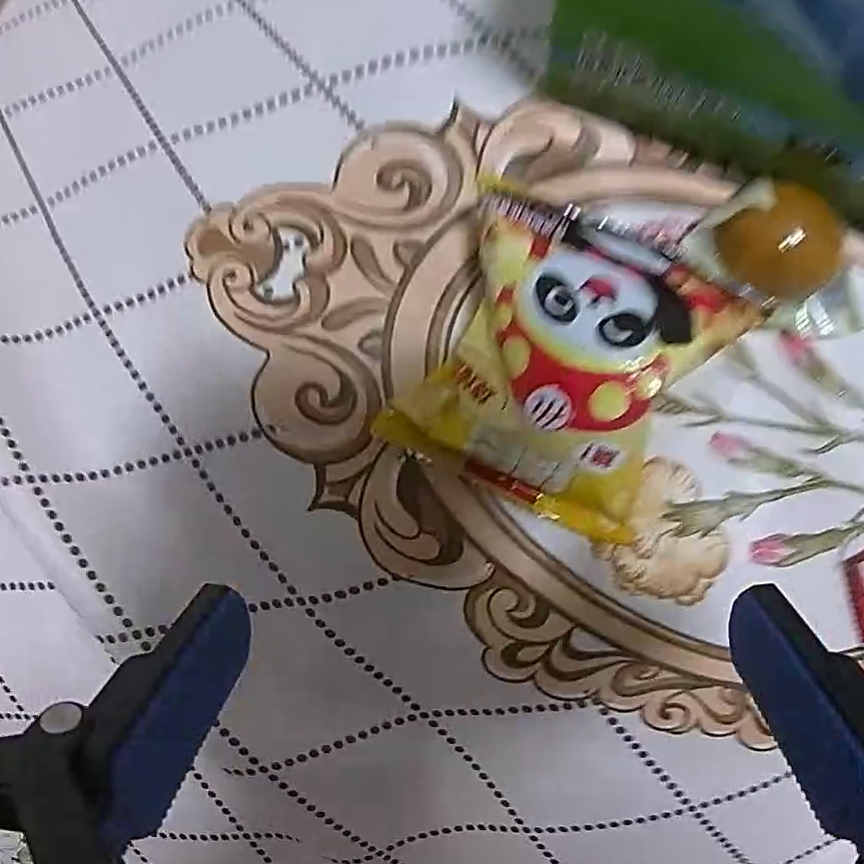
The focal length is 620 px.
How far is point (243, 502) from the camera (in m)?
0.179
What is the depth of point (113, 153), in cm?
18.5
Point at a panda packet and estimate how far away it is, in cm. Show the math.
Location: (589, 323)
Endpoints: (503, 492), (628, 236)
Span in pixels = sqrt((628 - 503)^2 + (492 - 236)^2) = 285 px
Actual span ≈ 8.4 cm
Distance from the camera = focal length * actual span / span in pixels = 620 * 8.4 / 285 = 18.3 cm
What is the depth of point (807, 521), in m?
0.171
